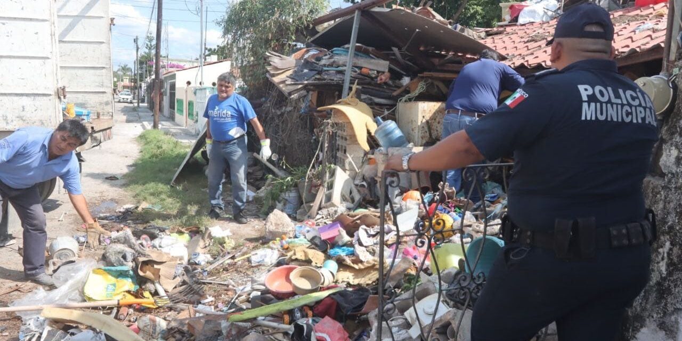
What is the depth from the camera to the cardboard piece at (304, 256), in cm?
486.7
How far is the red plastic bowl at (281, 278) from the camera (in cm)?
414.5
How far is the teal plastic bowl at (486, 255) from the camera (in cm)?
306.8
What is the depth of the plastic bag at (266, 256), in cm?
519.9
